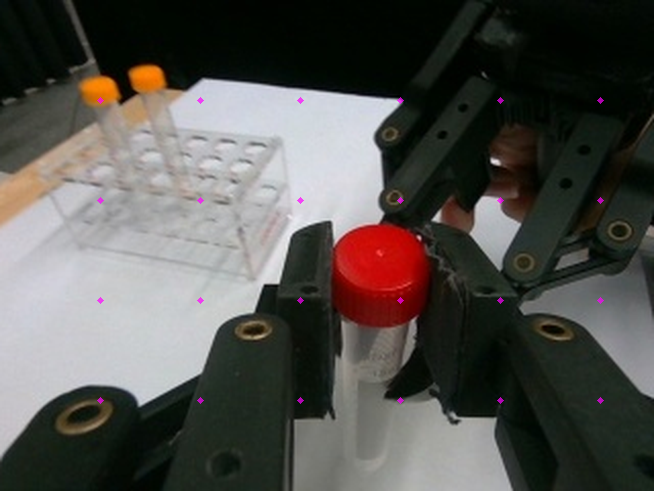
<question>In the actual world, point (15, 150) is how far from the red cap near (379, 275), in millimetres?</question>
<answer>Roughly 2145 mm</answer>
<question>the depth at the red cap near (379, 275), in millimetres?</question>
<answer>Roughly 84 mm</answer>
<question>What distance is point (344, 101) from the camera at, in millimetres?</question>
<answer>Roughly 528 mm</answer>
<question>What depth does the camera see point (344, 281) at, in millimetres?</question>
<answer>Roughly 85 mm</answer>
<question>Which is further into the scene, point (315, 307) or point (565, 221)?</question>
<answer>Point (565, 221)</answer>
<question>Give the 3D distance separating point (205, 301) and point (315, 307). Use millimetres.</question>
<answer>Roughly 250 mm</answer>
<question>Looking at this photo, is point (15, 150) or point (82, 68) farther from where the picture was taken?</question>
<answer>Point (82, 68)</answer>
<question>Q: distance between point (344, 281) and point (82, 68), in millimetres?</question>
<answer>Roughly 2801 mm</answer>
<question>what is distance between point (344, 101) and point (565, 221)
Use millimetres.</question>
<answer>Roughly 453 mm</answer>
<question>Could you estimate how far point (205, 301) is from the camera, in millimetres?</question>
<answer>Roughly 308 mm</answer>
